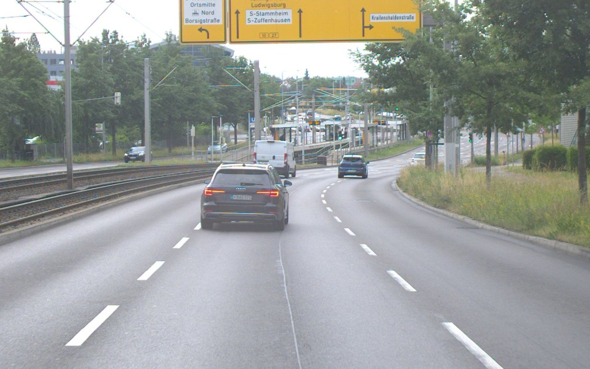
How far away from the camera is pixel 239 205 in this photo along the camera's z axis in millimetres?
27420

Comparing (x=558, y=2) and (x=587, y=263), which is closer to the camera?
(x=587, y=263)

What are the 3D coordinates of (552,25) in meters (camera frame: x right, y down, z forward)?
(5.07, -3.11, 26.77)

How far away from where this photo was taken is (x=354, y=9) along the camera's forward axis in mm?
55740

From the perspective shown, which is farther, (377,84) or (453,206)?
(377,84)

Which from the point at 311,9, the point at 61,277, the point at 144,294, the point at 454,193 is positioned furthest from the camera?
the point at 311,9

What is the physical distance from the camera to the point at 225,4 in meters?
56.0

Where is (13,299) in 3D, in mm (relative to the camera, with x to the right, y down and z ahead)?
(-2998, 1221, 14385)

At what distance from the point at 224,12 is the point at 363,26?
5764 millimetres

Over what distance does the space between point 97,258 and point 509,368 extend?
36.1 ft

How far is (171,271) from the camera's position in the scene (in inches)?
717

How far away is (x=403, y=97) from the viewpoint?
76.3m

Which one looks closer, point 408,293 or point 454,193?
point 408,293

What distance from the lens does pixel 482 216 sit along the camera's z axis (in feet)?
113

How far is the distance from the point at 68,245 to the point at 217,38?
34130mm

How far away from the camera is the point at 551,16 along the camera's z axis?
2697 centimetres

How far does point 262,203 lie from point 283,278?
9.87 metres

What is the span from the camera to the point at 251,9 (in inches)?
2203

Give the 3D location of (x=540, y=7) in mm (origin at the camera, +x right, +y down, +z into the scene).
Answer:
(4924, -3531, 27249)

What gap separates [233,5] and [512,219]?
2772cm

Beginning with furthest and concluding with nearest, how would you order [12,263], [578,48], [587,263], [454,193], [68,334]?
1. [454,193]
2. [578,48]
3. [587,263]
4. [12,263]
5. [68,334]

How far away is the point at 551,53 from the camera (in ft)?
96.8

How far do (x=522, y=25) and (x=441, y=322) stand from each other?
50.8 ft
